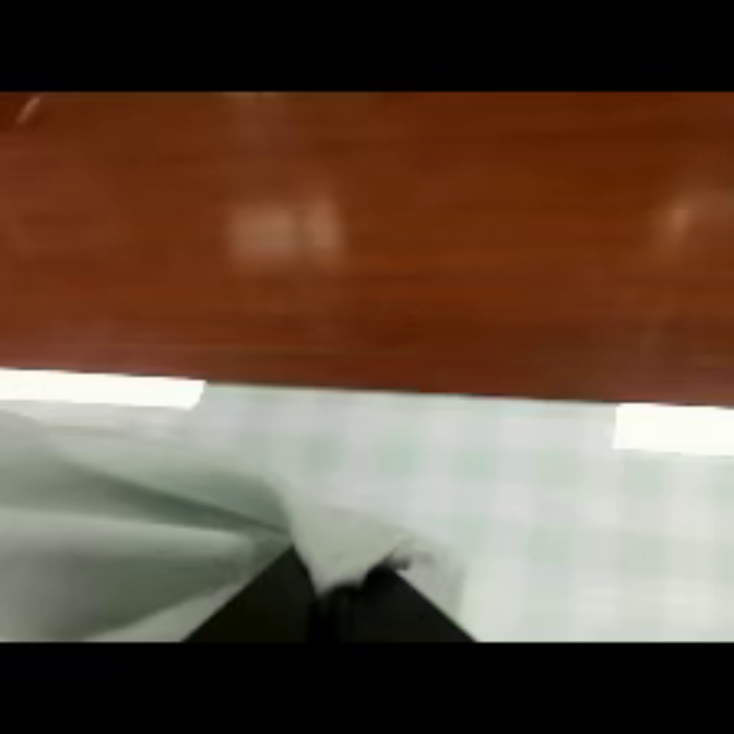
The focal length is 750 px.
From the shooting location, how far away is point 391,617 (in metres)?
0.141

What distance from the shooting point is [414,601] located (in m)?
0.149

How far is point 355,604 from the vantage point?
151 millimetres

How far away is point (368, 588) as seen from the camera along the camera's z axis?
0.156 metres
